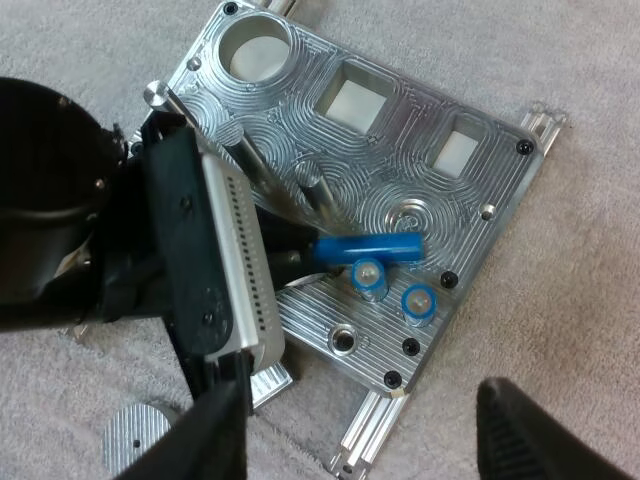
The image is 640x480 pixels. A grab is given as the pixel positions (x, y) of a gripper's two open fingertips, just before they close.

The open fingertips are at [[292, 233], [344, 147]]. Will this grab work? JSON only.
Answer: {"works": false, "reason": "blocked"}

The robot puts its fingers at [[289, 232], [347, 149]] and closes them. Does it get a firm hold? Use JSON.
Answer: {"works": false, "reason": "blocked"}

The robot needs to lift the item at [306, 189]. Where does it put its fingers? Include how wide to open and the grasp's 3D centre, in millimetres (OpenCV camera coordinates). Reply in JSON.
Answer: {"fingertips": [[289, 206], [344, 178]], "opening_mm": 38, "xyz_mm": [-7, -35, 374]}

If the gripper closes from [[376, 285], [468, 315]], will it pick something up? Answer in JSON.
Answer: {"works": false, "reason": "blocked"}

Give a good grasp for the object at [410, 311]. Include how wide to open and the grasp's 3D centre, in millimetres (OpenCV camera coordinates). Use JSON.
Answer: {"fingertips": [[403, 350], [432, 267]], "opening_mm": 50, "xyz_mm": [52, 34, 347]}

